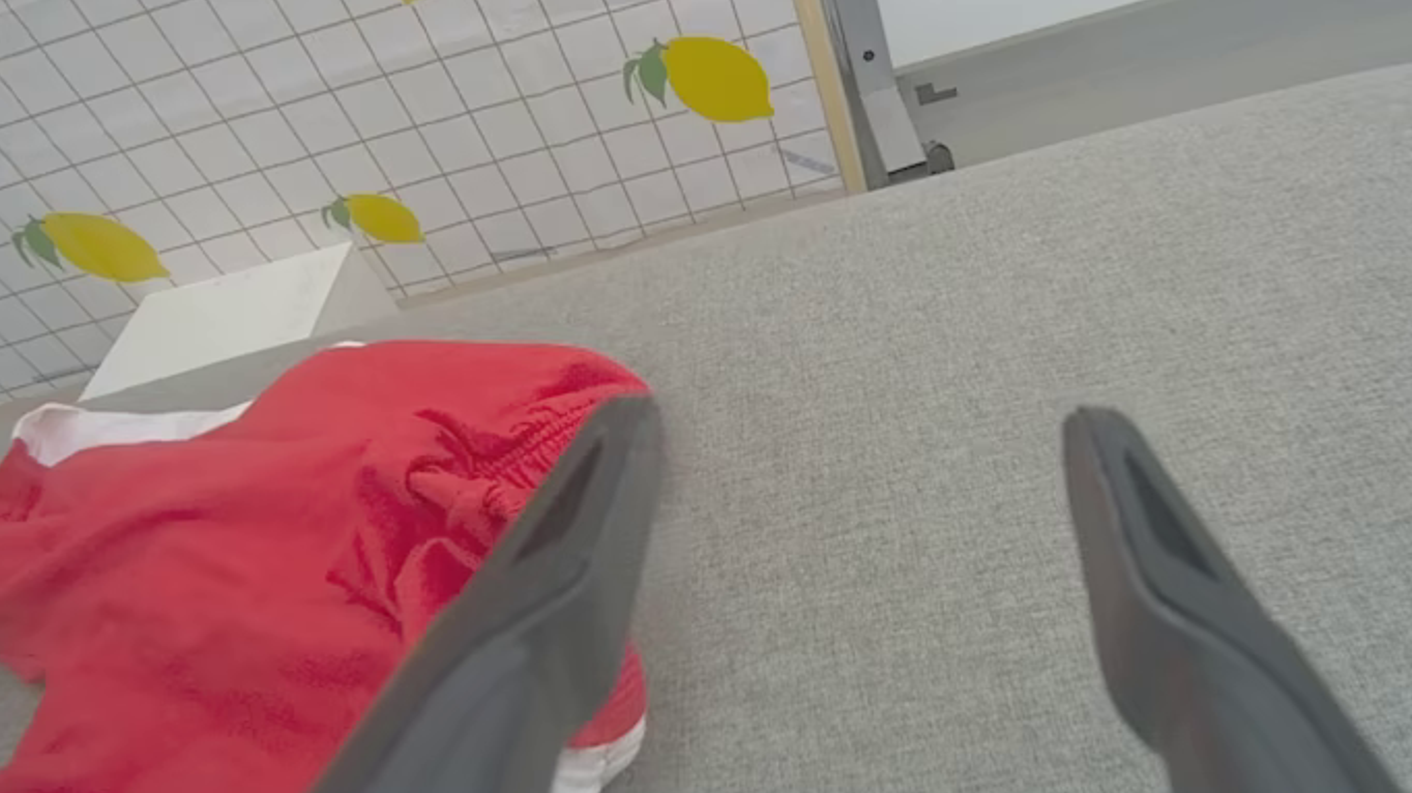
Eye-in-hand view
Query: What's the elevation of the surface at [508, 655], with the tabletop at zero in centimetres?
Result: roughly 15.4 centimetres
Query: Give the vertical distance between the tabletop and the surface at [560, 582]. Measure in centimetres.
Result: roughly 15.3 centimetres
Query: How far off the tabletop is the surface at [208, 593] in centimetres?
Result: roughly 3.3 centimetres
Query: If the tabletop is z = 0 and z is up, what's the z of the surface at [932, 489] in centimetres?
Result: roughly 0.0 centimetres
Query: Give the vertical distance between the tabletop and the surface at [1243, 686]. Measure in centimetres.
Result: roughly 14.3 centimetres
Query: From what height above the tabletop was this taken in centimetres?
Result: roughly 21.5 centimetres
